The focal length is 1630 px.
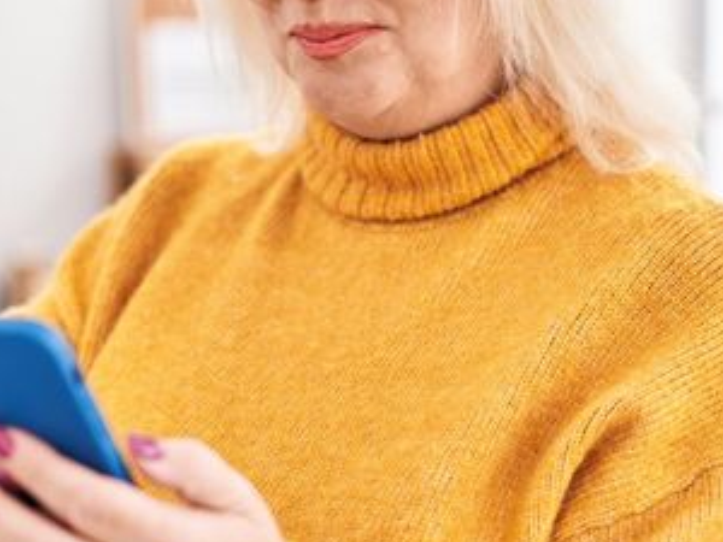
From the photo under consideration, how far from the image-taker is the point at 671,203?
3.53 ft

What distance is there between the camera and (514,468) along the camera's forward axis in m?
1.04

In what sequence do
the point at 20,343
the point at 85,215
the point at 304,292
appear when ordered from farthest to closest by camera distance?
the point at 85,215, the point at 304,292, the point at 20,343

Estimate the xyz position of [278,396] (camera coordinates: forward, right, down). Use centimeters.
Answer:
(117, -6, 9)

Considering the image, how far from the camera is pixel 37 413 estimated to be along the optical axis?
831 millimetres

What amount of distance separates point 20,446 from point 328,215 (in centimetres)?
50

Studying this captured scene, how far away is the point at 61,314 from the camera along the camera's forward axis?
142 centimetres

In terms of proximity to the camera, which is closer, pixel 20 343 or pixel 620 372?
pixel 20 343

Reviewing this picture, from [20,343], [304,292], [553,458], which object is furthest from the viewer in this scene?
[304,292]

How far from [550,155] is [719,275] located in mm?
176

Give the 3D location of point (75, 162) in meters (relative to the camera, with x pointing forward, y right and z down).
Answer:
(3.73, -0.65, -0.25)

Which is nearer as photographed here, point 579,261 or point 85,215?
point 579,261

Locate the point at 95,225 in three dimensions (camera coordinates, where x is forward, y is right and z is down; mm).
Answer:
(1461, -237, -41)

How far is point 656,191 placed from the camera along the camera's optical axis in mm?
1096

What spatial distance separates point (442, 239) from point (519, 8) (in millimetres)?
176

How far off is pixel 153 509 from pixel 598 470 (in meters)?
0.32

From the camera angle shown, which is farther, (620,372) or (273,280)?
(273,280)

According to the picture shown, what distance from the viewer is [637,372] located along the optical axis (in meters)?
1.01

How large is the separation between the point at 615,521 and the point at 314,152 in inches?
17.4

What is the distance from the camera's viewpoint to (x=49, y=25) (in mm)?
3663

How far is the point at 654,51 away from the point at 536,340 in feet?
0.92

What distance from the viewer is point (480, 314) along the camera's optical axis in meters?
1.11

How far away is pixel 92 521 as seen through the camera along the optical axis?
79cm
